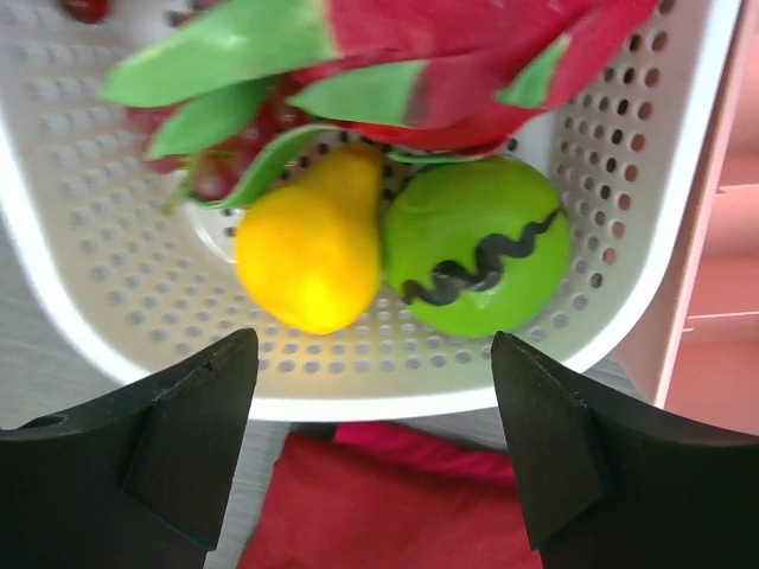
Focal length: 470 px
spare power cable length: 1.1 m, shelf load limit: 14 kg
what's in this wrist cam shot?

A white perforated basket holding what look like toy fruits, including a yellow pear, a green round one with a dark zigzag stripe and a dragon fruit, with red cloth and a pink container outside it and two black gripper fingers in front.

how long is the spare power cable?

The spare power cable is 1.1 m long.

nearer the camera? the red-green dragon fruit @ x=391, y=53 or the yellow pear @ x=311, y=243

the red-green dragon fruit

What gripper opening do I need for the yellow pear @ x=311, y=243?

6.1 centimeters wide.

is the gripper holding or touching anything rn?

Doesn't look like it's holding anything.

